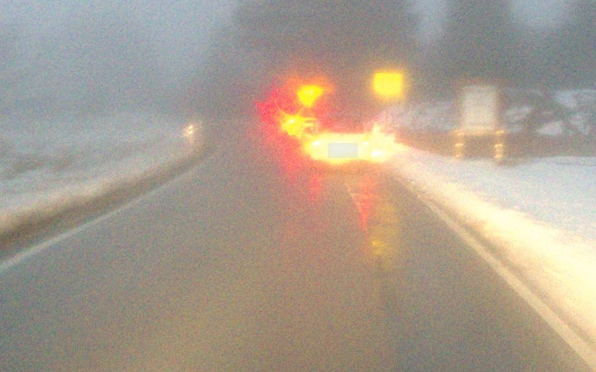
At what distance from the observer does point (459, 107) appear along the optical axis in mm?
27907

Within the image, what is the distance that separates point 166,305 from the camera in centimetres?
796

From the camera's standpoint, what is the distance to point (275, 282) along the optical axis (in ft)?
29.3

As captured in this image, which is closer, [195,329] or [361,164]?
[195,329]

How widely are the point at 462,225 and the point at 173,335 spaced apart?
23.8 ft

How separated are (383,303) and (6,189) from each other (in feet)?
40.3

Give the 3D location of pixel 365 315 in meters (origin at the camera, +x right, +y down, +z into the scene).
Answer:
(0.52, 0.95, 7.55)

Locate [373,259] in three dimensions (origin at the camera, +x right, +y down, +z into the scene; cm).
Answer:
(268, 246, 3455)

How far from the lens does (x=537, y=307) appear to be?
7816 mm

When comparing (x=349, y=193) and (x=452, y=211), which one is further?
(x=349, y=193)

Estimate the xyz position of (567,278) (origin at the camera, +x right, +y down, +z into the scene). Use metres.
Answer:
(2.55, 0.84, 9.12)

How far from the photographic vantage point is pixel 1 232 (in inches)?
492

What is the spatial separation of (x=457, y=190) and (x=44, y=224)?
729 cm

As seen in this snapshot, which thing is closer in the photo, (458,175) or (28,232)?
(28,232)

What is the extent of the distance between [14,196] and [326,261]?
8.36 meters

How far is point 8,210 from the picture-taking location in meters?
13.9

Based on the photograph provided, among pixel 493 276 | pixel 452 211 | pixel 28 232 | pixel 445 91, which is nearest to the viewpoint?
pixel 493 276

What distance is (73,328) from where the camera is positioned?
705cm

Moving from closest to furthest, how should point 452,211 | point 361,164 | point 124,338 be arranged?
point 124,338 < point 452,211 < point 361,164

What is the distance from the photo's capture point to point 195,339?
677 cm

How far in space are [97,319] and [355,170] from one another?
16827mm

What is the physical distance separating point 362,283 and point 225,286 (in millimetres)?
1231

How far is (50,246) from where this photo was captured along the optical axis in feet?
37.9
